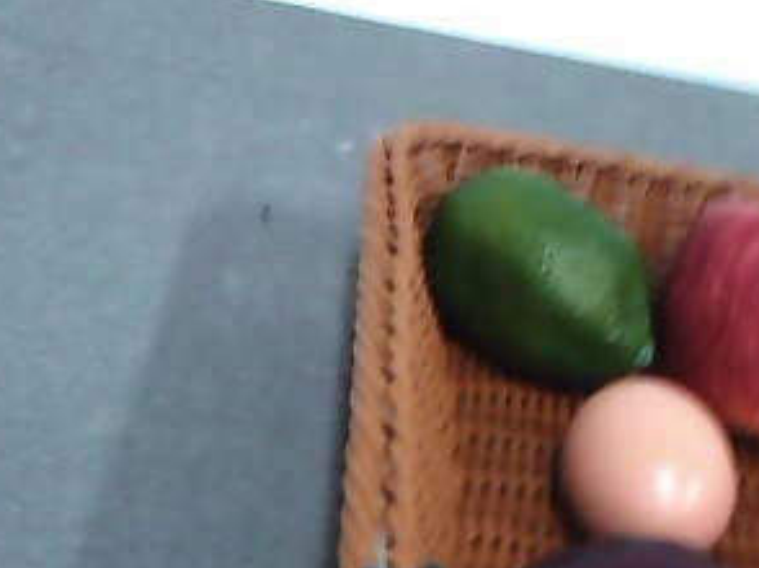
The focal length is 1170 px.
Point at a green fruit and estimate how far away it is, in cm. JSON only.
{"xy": [535, 274], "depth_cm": 35.6}
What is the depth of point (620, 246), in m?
0.367
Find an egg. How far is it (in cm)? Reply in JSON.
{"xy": [649, 468], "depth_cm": 29.3}
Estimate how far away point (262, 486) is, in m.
0.330
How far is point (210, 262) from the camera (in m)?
0.432
